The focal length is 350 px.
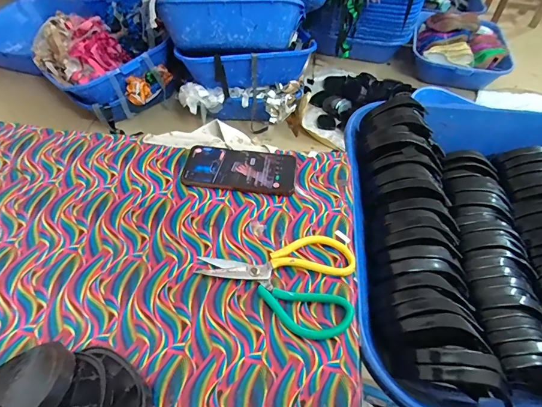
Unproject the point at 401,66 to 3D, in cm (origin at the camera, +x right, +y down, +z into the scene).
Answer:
(80.6, -84.1, 211.0)

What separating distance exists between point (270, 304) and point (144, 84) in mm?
1431

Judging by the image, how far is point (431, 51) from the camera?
6.057ft

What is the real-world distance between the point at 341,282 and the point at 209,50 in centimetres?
130.7

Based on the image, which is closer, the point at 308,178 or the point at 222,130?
the point at 308,178

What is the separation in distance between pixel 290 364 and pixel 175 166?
0.320 m

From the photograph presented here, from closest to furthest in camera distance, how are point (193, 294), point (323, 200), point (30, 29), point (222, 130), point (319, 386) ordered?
point (319, 386)
point (193, 294)
point (323, 200)
point (222, 130)
point (30, 29)

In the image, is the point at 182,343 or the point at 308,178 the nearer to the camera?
the point at 182,343

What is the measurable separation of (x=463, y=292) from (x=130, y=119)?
59.95 inches

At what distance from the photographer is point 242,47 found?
4.653 feet

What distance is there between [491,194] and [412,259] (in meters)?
0.321

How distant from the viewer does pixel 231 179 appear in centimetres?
50.4

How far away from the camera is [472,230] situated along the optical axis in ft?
2.029

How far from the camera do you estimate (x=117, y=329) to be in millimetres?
379

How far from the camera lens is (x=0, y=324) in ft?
1.262

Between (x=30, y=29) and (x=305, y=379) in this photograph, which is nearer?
(x=305, y=379)

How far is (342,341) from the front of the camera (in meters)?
0.371

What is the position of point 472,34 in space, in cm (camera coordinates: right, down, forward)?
(123.3, -103.3, 207.8)

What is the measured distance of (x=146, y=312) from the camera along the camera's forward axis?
39.2 centimetres

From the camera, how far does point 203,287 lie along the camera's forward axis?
0.409 metres

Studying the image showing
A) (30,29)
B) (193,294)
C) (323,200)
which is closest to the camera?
(193,294)

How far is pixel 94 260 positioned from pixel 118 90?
4.202 ft

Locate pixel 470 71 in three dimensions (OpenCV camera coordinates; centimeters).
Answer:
(108.5, -71.3, 183.9)
